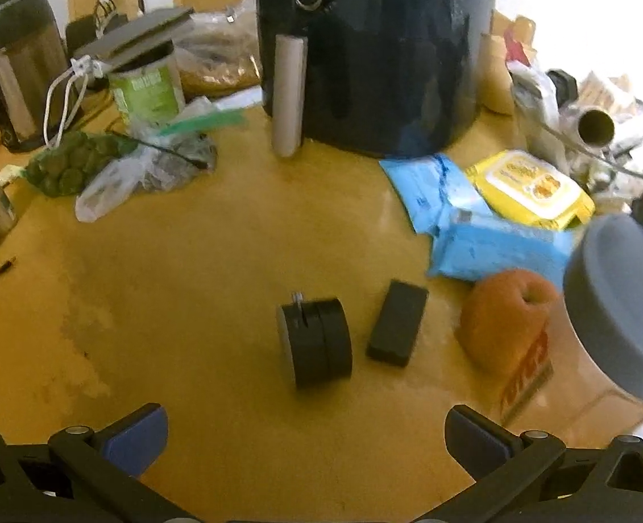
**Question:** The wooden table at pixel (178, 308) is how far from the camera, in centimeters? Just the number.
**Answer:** 34.3

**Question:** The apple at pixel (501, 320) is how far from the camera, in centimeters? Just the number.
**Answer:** 26.6

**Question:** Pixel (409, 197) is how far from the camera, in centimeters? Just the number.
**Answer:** 40.9

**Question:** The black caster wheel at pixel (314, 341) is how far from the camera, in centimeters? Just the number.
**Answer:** 25.9

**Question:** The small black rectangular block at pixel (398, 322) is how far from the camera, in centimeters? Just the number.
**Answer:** 31.2

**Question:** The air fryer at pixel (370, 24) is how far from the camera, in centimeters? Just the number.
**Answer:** 36.3

